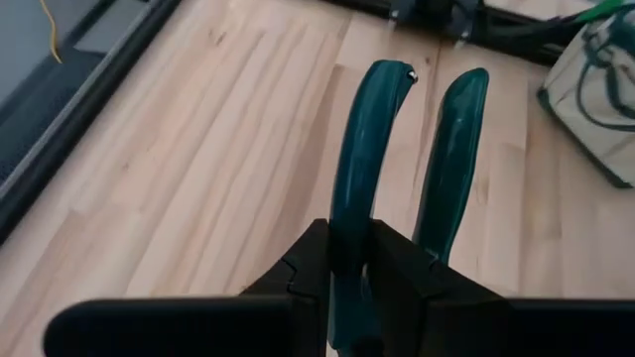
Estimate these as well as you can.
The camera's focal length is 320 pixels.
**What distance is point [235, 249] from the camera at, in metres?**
0.335 m

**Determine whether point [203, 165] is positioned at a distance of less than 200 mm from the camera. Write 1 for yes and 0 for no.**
0

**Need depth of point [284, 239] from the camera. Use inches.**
13.5 in

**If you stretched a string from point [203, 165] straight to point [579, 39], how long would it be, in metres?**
0.475 m

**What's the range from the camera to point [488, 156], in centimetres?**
41.0 cm

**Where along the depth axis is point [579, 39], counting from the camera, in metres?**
0.385 m

